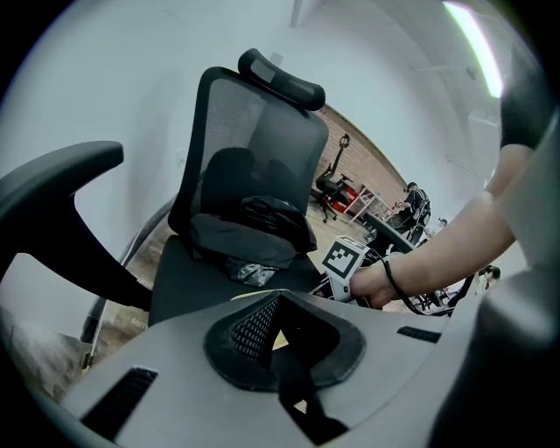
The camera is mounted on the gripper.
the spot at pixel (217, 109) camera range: 12.0in.
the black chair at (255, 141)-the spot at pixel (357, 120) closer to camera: The black chair at (255, 141).
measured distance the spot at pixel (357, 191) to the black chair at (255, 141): 112.5in.
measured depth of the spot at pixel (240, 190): 15.5in.
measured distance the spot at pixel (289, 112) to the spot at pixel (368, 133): 88.8in.
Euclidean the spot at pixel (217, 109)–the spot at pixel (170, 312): 21.2in.
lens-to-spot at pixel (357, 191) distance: 101.1in.
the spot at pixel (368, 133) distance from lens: 66.8in.
